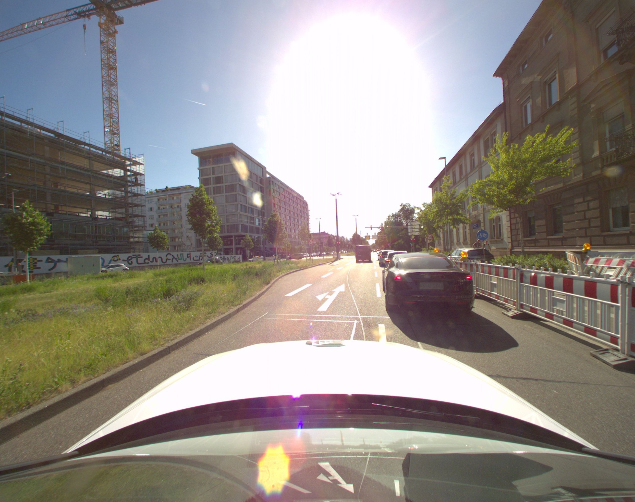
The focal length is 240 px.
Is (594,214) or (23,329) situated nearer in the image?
(23,329)

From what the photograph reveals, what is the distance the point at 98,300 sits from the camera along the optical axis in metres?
9.83

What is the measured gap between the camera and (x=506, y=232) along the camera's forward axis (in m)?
19.7

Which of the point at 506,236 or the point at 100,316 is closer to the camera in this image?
the point at 100,316

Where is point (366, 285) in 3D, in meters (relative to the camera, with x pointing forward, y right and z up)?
(10.23, 1.91, -1.52)

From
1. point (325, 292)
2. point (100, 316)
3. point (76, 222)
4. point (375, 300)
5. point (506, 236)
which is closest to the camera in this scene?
point (100, 316)

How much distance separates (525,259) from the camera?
437 inches

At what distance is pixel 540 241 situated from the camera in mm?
15472

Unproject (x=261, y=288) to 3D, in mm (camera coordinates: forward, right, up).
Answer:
(9452, -2420, -1526)

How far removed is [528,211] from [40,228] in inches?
1384

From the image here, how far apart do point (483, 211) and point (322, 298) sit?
75.1 feet

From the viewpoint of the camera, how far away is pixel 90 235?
37.7 metres

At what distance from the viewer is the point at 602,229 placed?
11.2 metres

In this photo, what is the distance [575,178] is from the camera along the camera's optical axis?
12.4m

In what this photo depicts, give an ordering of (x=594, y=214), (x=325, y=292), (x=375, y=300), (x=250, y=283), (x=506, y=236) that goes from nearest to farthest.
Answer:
(x=375, y=300), (x=325, y=292), (x=250, y=283), (x=594, y=214), (x=506, y=236)

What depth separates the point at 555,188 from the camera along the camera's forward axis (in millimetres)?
13880

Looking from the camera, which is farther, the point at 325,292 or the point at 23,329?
the point at 325,292

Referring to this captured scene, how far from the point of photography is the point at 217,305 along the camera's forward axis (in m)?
6.42

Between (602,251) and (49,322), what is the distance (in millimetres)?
19627

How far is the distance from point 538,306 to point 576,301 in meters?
0.88

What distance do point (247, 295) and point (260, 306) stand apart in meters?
1.18

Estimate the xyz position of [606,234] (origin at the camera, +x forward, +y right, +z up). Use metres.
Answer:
(11.00, 13.17, 0.67)

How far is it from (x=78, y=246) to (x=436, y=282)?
51.0 m
